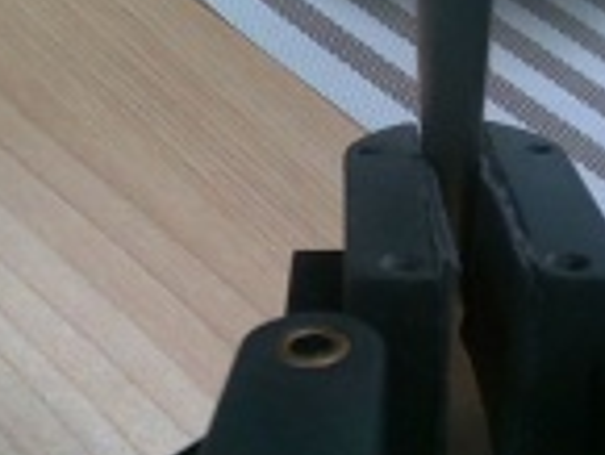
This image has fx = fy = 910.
Work out how far the point at x=223, y=365 is from the camera's viewpoint. [centimetres] Answer in a sentence.

It's 19.3 centimeters away.

Of the two, the point at x=269, y=27 and the point at x=565, y=369, which is closest to the camera? Answer in a sentence.

It's the point at x=565, y=369.

Is the point at x=582, y=194 nearer the camera than the point at x=223, y=423 is?

no

How far is the point at x=156, y=31 from where the picture was taken? [centimetres] Tell me briefly.

Roughly 25.1 centimeters.

What is the direct line distance between the point at x=156, y=31 and the point at x=269, y=27? [centimetres] Answer in a sentence.

My estimate is 3.2 centimeters.

distance from camera to the point at x=536, y=302? [centimetres] Tell me briefly.

Depth: 7.4 centimeters.

